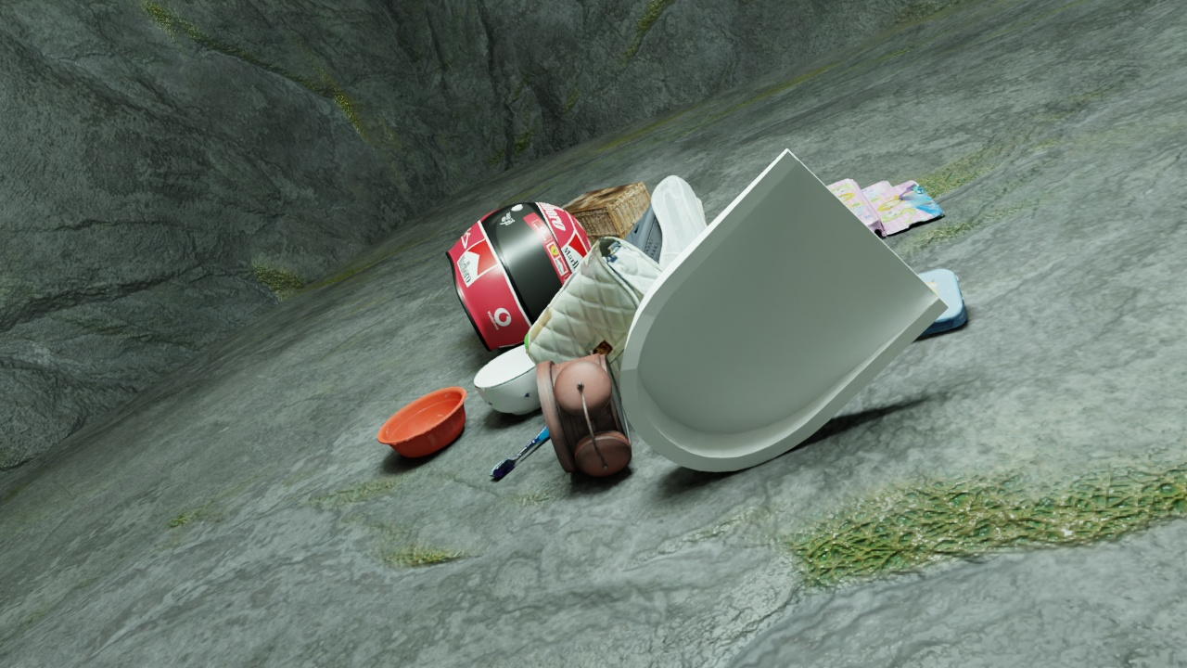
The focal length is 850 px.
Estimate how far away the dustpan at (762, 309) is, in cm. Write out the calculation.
Edges: (650, 446), (871, 230)
True size ≈ 26.5 cm
Apparent size = √((871 − 650)² + (446 − 230)²) = 309 px
Depth = focal length × true size / apparent size = 850 × 26.5 / 309 = 72.9 cm
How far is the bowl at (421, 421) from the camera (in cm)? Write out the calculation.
Edges: (377, 440), (466, 393)
True size ≈ 13.4 cm
Apparent size = √((466 − 377)² + (440 − 393)²) = 101 px
Depth = focal length × true size / apparent size = 850 × 13.4 / 101 = 112.8 cm
